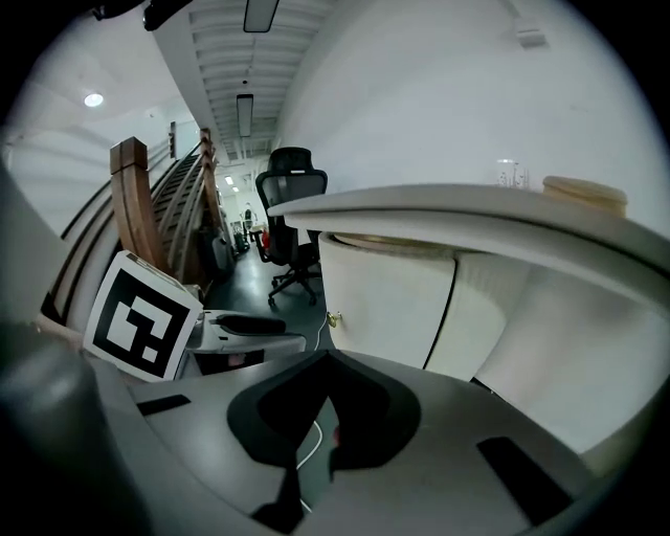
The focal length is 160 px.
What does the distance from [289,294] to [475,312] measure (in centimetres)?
143.3

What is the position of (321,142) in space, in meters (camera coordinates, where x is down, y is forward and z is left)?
(-1.098, 1.156, 0.112)

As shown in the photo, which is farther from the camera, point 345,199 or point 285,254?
point 285,254

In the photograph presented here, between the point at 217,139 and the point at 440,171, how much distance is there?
12.428ft

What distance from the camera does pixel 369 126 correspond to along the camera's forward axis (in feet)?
2.26

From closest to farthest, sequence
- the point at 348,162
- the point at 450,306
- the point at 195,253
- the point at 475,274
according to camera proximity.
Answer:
the point at 475,274 < the point at 450,306 < the point at 348,162 < the point at 195,253

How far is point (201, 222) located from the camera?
1.66m

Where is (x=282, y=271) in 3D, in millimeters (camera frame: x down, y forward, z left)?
(29, 1985, 680)

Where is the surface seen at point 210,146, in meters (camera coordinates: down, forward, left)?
(-2.042, 1.810, 2.046)

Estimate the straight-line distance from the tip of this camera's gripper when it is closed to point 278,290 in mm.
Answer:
1323

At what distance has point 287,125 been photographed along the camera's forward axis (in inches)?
72.03

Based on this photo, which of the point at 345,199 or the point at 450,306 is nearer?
the point at 345,199

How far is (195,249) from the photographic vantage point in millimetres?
1346

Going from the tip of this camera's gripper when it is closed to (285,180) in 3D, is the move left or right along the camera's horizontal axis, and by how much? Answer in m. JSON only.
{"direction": "left", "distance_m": 0.319}

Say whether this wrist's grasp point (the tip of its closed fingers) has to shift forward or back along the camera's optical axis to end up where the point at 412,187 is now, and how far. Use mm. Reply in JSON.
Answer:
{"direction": "back", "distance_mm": 55}

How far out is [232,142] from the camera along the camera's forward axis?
2491mm

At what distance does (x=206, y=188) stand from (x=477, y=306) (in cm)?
302.4

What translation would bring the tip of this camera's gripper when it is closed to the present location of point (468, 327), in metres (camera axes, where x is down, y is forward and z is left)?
(0.013, 0.038, -0.161)

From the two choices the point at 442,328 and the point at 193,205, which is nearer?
the point at 442,328

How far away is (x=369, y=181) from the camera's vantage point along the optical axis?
83.7 centimetres

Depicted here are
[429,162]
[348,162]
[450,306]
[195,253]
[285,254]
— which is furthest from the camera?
[195,253]

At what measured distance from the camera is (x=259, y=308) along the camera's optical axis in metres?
1.26

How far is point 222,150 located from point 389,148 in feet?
12.73

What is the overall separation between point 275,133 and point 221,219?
6.672 feet

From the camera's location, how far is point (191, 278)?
44.00 inches

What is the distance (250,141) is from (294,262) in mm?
3340

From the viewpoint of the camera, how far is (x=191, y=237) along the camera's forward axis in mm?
1248
